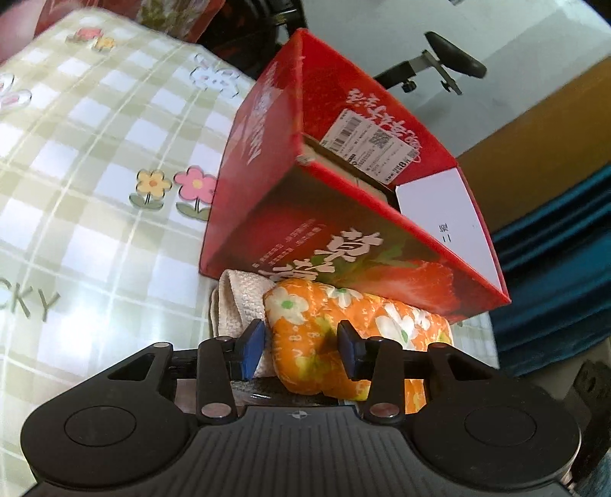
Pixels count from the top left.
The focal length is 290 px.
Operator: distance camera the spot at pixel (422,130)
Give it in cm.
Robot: 33.0
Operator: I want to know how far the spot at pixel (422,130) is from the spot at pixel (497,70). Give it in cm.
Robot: 95.4
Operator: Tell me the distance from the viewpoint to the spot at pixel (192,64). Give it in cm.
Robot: 29.8
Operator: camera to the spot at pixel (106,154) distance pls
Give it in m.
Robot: 0.186
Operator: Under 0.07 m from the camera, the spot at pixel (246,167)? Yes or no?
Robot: no
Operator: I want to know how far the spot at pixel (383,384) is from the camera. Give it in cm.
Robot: 7.1
